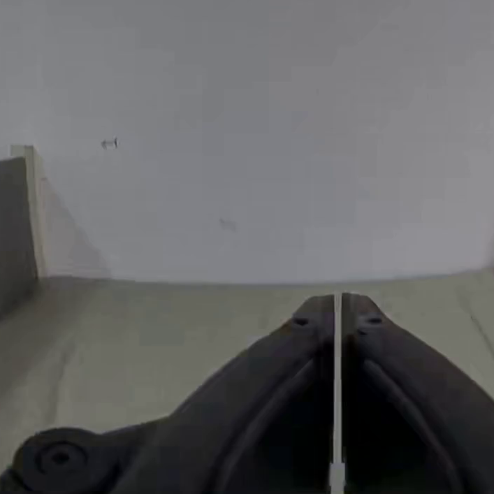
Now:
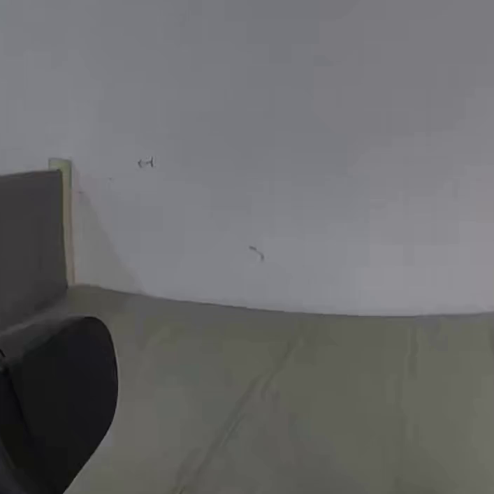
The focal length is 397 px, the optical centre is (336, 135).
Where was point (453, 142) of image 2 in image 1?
[414, 108]
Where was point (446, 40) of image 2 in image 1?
[405, 10]
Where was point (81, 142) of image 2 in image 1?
[42, 126]
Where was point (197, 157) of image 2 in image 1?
[162, 134]
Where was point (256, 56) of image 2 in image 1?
[218, 29]
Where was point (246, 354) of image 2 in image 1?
[228, 328]
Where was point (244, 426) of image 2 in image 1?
hidden
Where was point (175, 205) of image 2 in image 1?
[142, 184]
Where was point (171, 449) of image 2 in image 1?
hidden
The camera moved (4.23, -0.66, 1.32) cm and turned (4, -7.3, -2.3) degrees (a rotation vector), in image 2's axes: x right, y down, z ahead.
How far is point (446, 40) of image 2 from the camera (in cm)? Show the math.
Same point in image 1: (405, 10)
Lens distortion: too large to triangulate
Estimated depth ≈ 107.5 cm
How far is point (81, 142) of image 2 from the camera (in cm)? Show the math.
Same point in image 1: (42, 126)
Lens distortion: too large to triangulate
Estimated depth ≈ 103.1 cm
